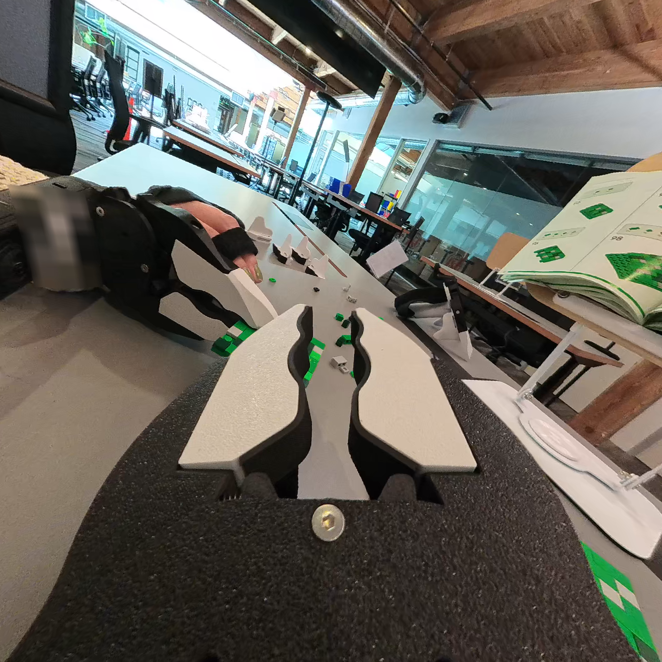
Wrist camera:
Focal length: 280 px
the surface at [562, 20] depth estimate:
304 centimetres
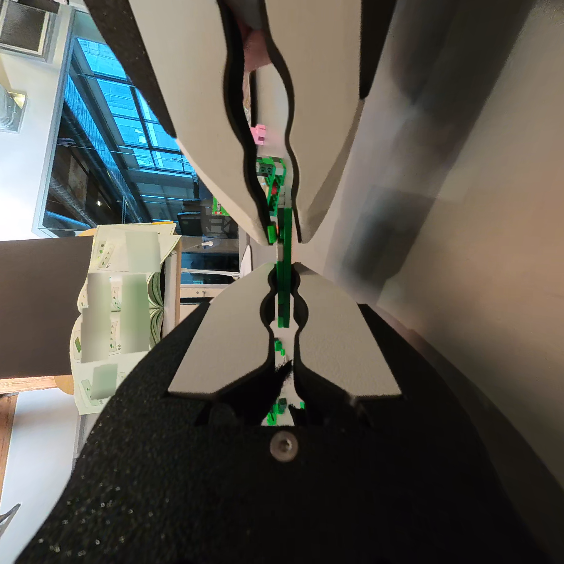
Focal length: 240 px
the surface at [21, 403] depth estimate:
293 centimetres
